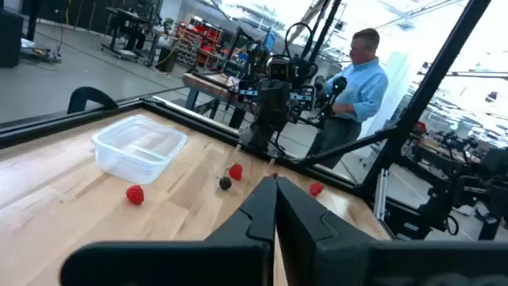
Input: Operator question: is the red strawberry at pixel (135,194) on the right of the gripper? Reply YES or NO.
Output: NO
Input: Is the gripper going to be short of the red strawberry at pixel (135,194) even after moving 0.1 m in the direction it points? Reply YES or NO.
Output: YES
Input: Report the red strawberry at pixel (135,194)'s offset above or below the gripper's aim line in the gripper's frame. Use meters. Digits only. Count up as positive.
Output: -0.136
